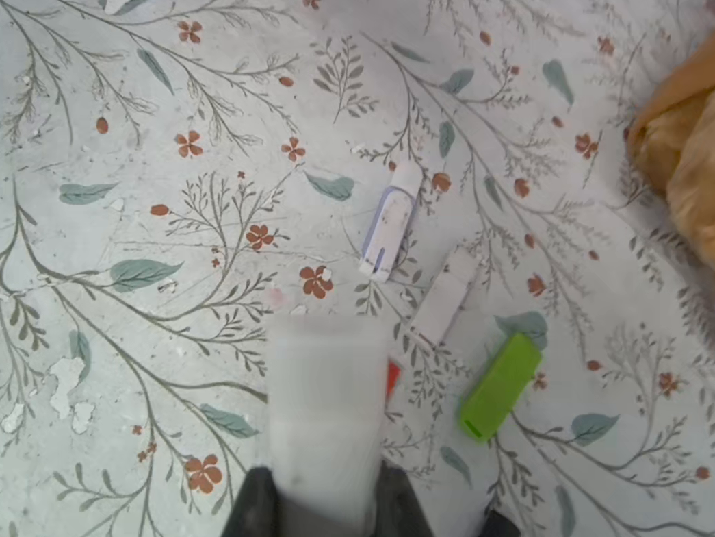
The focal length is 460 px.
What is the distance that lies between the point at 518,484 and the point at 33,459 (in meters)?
0.23

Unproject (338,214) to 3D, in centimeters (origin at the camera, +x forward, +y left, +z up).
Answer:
(24.6, 1.1, 2.8)

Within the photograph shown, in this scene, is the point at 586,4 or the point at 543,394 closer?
the point at 543,394

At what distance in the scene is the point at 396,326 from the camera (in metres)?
0.24

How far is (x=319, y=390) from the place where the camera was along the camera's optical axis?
0.287ft

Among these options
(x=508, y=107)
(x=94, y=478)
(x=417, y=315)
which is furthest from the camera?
(x=508, y=107)

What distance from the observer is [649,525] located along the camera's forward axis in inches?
10.54

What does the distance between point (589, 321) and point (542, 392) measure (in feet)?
0.17

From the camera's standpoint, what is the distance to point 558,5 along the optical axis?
326 mm

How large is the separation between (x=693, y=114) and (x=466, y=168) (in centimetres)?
12.8

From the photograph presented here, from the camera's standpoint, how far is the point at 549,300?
276mm

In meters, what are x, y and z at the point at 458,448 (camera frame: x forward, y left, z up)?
(0.243, -0.050, -0.084)

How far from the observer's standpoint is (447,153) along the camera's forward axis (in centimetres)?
27.4

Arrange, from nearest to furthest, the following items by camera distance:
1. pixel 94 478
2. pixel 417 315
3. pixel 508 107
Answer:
pixel 94 478
pixel 417 315
pixel 508 107

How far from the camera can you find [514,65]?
30.3cm

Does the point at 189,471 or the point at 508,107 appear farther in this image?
the point at 508,107

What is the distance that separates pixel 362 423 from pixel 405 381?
15.4cm

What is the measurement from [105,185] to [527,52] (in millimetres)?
273

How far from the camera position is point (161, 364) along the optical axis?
207 mm

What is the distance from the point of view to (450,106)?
0.28 metres

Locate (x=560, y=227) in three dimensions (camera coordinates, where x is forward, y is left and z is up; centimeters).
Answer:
(28.8, -12.2, 2.4)

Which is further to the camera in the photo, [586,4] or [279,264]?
[586,4]

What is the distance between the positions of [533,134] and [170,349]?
0.24 m
